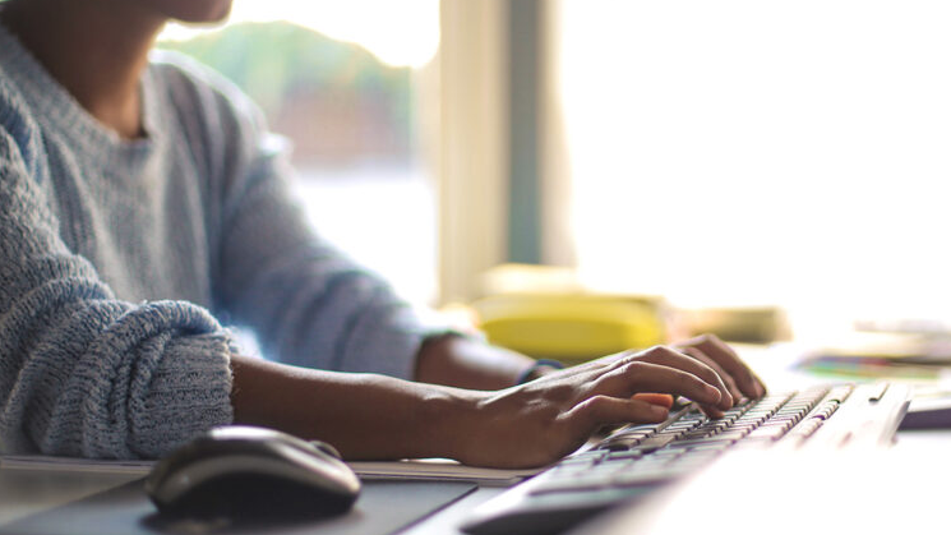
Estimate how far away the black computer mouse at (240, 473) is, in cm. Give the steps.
Edge pixels: (146, 481), (360, 482)
Actual size ≈ 11.7 cm
Size in the image = √((360 − 146)² + (482 − 481)²) = 214 px
Focal length ≈ 1110 px
Distance from the camera = focal length × actual size / size in the image = 1110 × 11.7 / 214 = 60.7 cm
